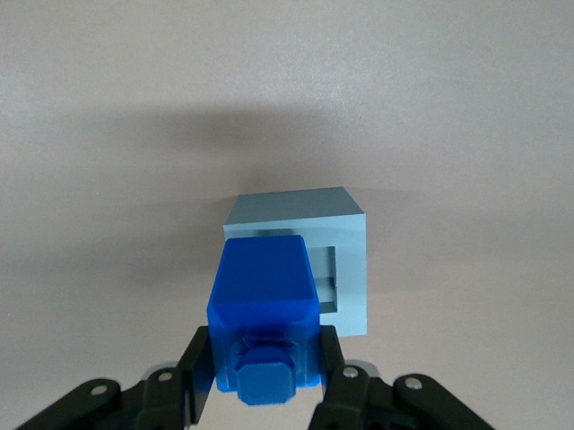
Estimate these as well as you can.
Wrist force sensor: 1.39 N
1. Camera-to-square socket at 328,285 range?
About 24.4 centimeters.
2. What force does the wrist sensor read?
1.39 N
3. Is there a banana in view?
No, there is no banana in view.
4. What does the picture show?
A black gripper holds a dark blue piece in front of a light blue block with a square opening, on a plain pale surface.
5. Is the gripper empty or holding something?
Holding something
